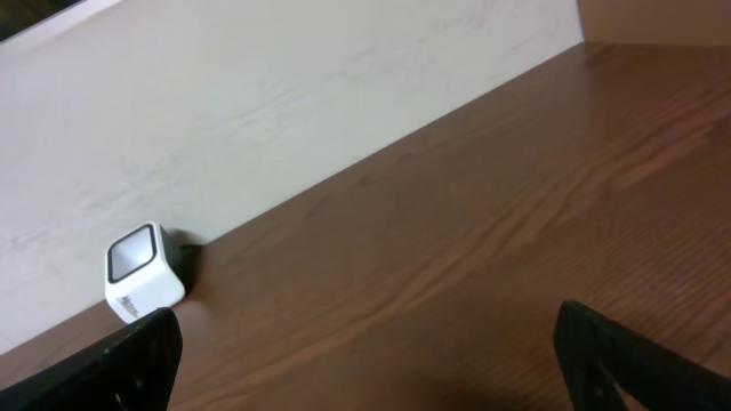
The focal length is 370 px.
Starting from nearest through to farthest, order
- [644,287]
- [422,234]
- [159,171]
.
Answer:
[644,287], [422,234], [159,171]

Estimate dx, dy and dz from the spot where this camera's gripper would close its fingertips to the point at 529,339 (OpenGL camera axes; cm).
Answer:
(11.4, -5.8, -15.7)

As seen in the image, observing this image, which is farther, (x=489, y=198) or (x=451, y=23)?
(x=451, y=23)

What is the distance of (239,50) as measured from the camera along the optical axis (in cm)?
51.0

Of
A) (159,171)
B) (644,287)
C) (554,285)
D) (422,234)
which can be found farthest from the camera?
(159,171)

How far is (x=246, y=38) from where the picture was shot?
50.6 centimetres

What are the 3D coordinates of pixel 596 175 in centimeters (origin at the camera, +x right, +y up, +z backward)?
(22.4, 2.7, -35.1)

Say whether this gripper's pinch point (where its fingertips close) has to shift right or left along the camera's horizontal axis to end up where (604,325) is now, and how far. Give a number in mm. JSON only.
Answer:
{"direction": "right", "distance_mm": 52}

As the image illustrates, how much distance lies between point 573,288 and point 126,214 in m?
0.596

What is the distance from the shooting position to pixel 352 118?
581 millimetres

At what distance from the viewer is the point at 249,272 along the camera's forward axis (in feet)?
1.574

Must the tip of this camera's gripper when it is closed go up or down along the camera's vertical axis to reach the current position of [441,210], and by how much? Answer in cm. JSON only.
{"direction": "up", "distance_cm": 2.7}

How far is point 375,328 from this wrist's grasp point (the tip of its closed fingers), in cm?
23.5

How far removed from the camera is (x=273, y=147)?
22.54 inches

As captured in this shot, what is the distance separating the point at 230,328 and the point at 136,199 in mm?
290

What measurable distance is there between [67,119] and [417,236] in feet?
1.618

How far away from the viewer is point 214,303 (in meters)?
0.457

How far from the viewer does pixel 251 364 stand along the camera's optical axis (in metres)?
0.346

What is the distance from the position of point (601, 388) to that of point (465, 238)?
0.283m

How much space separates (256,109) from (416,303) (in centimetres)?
37.7

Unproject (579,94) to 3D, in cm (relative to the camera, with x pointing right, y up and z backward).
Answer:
(28.7, 14.5, -48.6)

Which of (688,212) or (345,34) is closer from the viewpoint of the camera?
(688,212)

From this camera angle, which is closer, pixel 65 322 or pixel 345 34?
pixel 345 34

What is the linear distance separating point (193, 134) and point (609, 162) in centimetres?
52.4

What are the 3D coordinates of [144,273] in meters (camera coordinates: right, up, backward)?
(-0.277, -0.088, -0.469)

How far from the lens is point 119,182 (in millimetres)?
543

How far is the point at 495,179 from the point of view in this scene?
41.5cm
